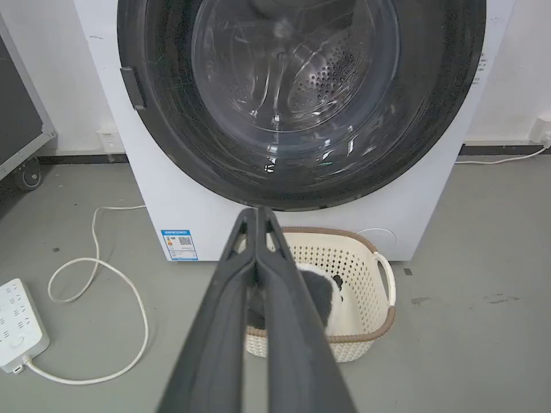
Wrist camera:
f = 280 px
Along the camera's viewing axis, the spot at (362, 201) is 58 centimeters out.
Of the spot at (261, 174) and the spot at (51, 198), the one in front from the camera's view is the spot at (261, 174).
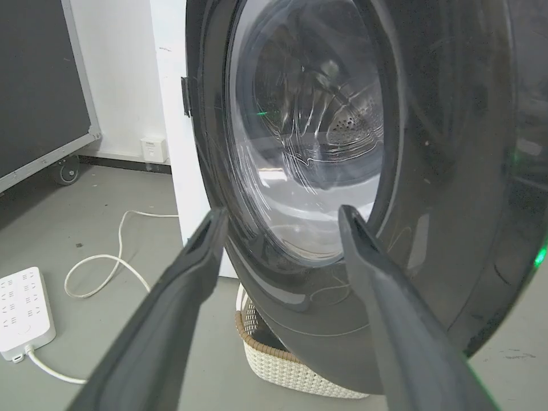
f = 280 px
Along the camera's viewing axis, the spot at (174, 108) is 50 centimeters out.
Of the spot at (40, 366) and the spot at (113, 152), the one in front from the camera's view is the spot at (40, 366).
